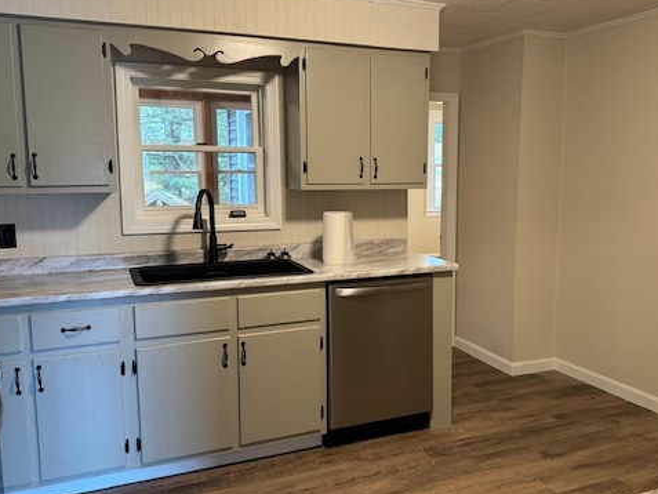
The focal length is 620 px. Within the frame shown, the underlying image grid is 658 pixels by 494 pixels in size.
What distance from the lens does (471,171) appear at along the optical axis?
15.2 feet

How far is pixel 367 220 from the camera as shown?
379cm

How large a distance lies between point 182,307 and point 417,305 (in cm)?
120

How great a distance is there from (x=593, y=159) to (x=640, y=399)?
1.53 m

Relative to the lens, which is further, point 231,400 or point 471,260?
point 471,260

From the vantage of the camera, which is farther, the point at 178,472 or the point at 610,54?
the point at 610,54

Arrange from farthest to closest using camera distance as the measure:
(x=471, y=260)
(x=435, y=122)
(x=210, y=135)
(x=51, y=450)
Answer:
(x=435, y=122)
(x=471, y=260)
(x=210, y=135)
(x=51, y=450)

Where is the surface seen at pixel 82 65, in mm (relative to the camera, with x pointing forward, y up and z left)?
(2890, 823, 1116)

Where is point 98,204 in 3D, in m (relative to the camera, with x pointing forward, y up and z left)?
(3.27, 0.22, 1.18)

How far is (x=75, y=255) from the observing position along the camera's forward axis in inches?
127

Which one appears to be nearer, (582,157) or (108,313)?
(108,313)

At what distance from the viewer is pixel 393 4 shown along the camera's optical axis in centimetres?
334

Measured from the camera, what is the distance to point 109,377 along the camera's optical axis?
9.21 ft

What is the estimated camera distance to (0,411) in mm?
1754

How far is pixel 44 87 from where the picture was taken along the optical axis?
285 centimetres

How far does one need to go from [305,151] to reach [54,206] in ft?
4.22

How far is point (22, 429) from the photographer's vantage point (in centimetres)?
269

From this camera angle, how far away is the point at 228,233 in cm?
353

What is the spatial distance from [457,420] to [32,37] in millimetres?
2898

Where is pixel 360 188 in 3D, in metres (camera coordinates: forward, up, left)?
(3.43, 0.32, -0.18)

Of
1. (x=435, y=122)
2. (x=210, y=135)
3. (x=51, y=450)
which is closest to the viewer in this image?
(x=51, y=450)

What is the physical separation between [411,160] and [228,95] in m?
1.10

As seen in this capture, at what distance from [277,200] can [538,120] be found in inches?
73.6
